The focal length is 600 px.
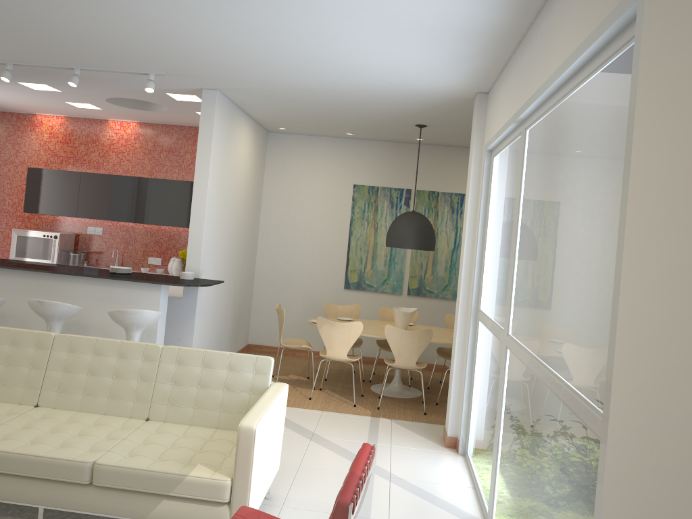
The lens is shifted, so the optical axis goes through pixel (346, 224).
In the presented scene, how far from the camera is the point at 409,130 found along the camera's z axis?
7619 mm

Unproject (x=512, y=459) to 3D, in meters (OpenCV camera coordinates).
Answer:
(0.95, 1.34, 3.40)

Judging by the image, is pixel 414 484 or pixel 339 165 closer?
pixel 414 484

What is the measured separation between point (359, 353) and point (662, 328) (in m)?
7.20

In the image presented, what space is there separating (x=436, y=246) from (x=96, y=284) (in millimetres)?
4600

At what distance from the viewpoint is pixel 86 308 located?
18.6ft

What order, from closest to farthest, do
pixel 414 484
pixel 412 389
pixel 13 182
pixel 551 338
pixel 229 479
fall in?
pixel 551 338 → pixel 229 479 → pixel 414 484 → pixel 412 389 → pixel 13 182

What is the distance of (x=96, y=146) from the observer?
8938 mm

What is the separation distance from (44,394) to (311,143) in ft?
17.6

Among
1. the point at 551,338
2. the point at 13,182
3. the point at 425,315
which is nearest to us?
the point at 551,338

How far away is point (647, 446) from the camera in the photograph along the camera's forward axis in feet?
5.15

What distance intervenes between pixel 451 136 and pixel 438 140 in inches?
16.6

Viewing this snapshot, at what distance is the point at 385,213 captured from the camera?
854 centimetres

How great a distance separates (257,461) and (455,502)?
1.67m

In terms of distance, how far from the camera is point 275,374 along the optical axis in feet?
24.4

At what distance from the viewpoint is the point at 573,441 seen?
2367 millimetres

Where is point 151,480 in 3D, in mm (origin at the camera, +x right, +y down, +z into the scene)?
(-1052, 1390, 3241)

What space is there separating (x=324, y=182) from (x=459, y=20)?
16.6 ft

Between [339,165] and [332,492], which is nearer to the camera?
[332,492]

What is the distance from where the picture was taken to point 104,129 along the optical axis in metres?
8.94

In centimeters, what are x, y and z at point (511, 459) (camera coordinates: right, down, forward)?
(95, 134, 341)

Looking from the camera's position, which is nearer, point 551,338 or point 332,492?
point 551,338

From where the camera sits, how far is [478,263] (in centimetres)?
519
